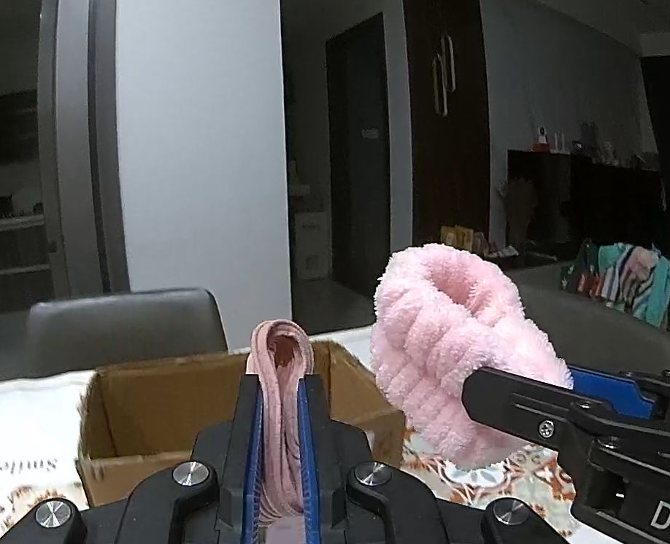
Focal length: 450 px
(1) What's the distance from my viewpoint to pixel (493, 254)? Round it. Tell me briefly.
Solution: Pixel (493, 254) is at a depth of 2.75 m.
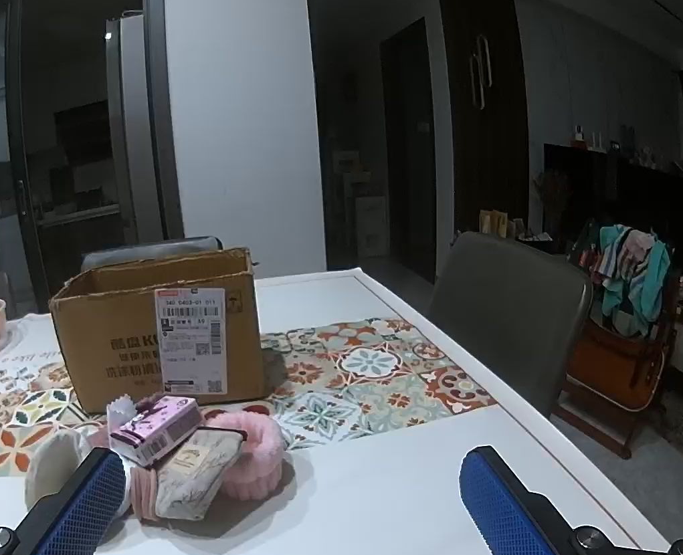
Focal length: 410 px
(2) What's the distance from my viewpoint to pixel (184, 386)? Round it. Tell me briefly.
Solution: Pixel (184, 386) is at a depth of 0.42 m.
